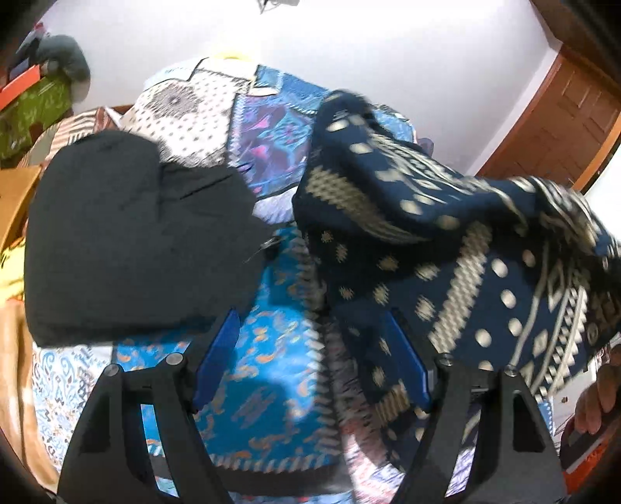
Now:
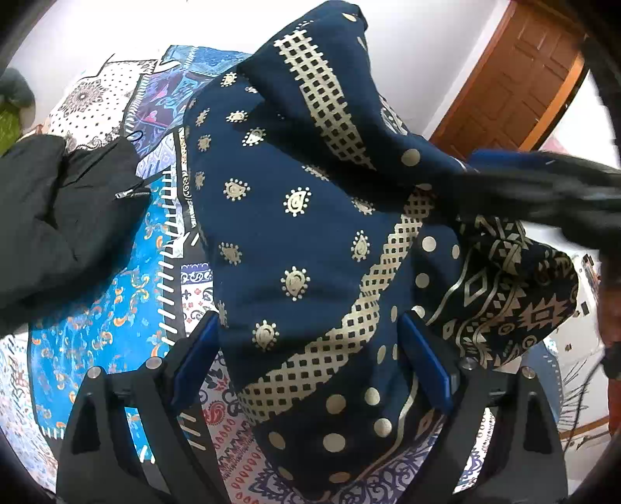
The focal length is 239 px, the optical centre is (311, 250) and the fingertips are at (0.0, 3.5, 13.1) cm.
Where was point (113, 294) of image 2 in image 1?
[252, 332]
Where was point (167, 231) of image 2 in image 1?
[300, 281]
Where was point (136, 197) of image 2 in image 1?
[272, 247]
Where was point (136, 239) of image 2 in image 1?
[264, 280]
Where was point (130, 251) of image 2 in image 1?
[258, 290]
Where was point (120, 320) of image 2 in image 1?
[266, 357]
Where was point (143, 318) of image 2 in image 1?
[292, 358]
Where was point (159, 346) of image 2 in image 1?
[307, 381]
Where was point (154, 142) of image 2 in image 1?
[271, 183]
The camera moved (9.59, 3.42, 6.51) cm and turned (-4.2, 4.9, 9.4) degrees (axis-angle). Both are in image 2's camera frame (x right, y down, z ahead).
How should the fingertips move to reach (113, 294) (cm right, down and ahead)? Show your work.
Same point in image 1: (252, 332)
Lens distortion: too large to triangulate
Depth by eye ≈ 13.6 cm
Right of the camera ≈ -15.5 cm
Down from the camera ≈ 3.5 cm
From the fingertips = (right, down, depth) − fingertips = (-15.5, 3.5, 13.6) − (0.0, 3.5, 13.1) = (-15.5, 0.0, 0.5) cm
Between the fingers? no
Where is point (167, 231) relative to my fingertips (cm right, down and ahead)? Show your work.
Same point in image 1: (300, 281)
Lens distortion: too large to triangulate
Depth by eye ≈ 17.8 cm
Right of the camera ≈ -12.4 cm
Down from the camera ≈ -1.6 cm
From the fingertips = (right, down, depth) − fingertips = (-12.4, -1.6, 17.8) − (0.0, 3.5, 13.1) = (-12.4, -5.1, 4.7) cm
Between the fingers? no
